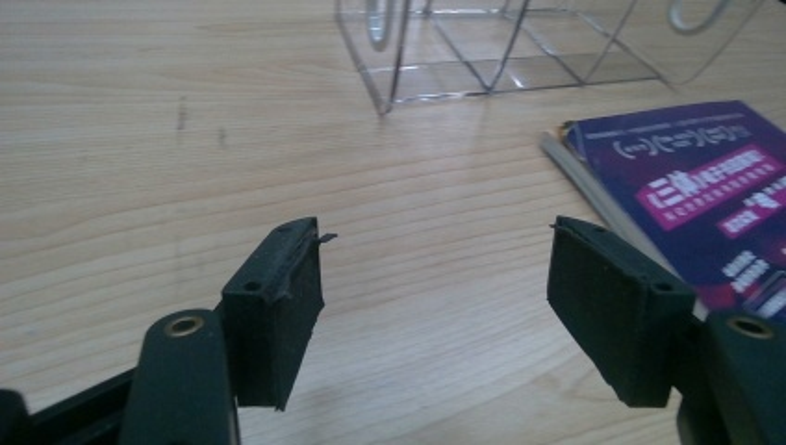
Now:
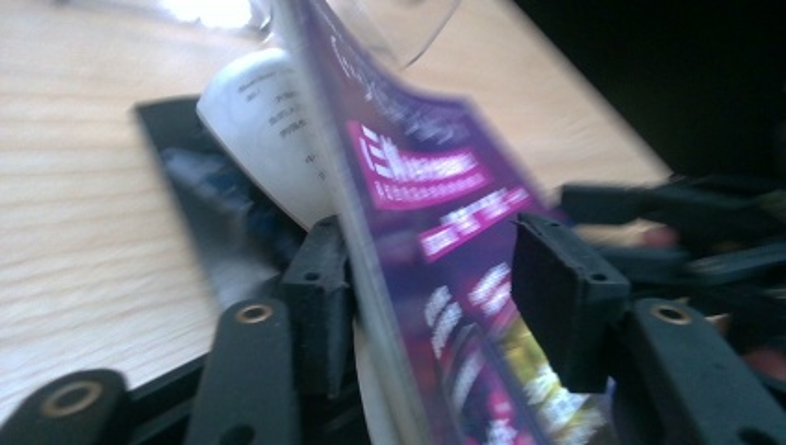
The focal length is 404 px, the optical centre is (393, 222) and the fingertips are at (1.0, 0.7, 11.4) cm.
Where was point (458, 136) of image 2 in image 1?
[740, 137]
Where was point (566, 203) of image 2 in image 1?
out of view
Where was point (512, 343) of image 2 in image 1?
out of view
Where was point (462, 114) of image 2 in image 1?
[739, 114]
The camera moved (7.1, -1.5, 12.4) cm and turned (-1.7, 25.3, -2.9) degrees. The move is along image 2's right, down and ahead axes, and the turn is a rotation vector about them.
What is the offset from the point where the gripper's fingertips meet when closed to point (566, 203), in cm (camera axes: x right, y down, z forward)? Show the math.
Match in image 1: out of view, so can't triangulate
Estimated depth ≈ 22.3 cm
Right of the camera = (x - centre x) * depth / focal length = (566 - 393) * 22.3 / 404 = 9.5 cm
Down from the camera = (y - centre y) * depth / focal length = (203 - 222) * 22.3 / 404 = -1.0 cm
From the fingertips = (right, down, depth) - fingertips = (9.5, -1.0, 22.3) - (1.0, 0.7, 11.4) = (8.5, -1.7, 10.9) cm
Between the fingers? no
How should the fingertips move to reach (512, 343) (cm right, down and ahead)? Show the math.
Match in image 1: out of view, so can't triangulate
Estimated depth ≈ 14.4 cm
Right of the camera = (x - centre x) * depth / focal length = (512 - 393) * 14.4 / 404 = 4.2 cm
Down from the camera = (y - centre y) * depth / focal length = (343 - 222) * 14.4 / 404 = 4.3 cm
From the fingertips = (right, down, depth) - fingertips = (4.2, 4.3, 14.4) - (1.0, 0.7, 11.4) = (3.2, 3.6, 3.0) cm
Between the fingers? no
